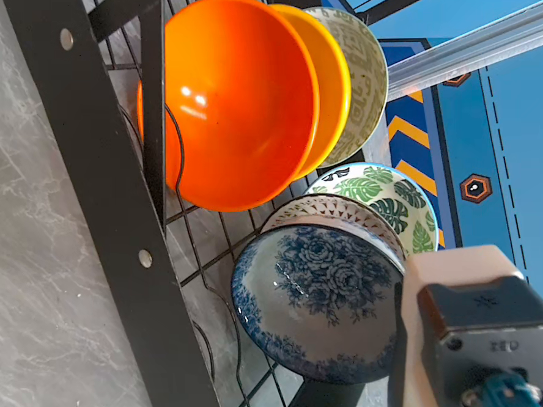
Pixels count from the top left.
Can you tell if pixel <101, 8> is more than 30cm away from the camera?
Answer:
no
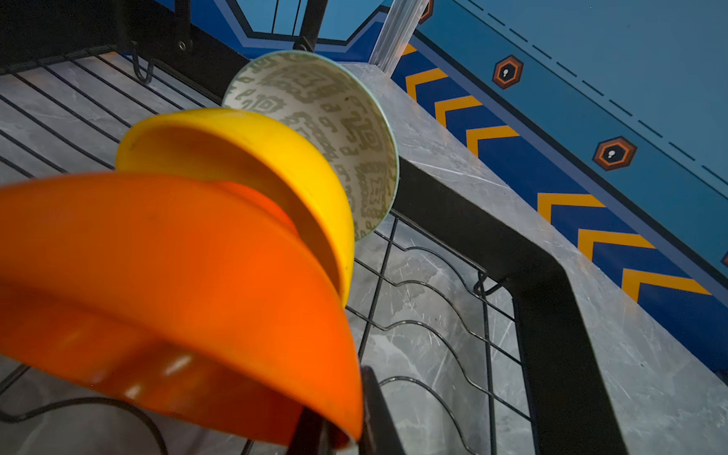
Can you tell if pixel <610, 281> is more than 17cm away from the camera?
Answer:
yes
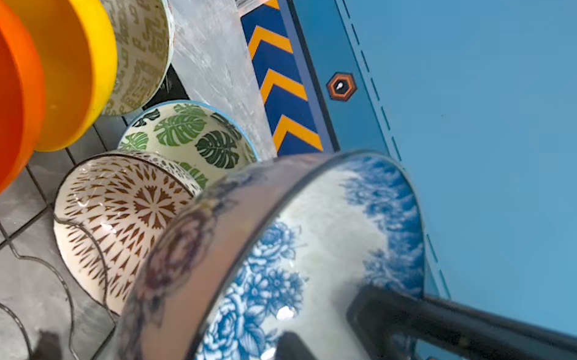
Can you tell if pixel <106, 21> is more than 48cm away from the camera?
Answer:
no
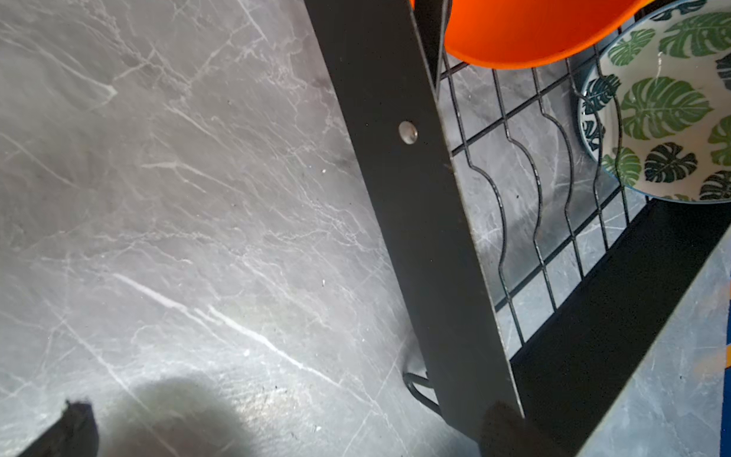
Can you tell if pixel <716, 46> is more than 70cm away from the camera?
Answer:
no
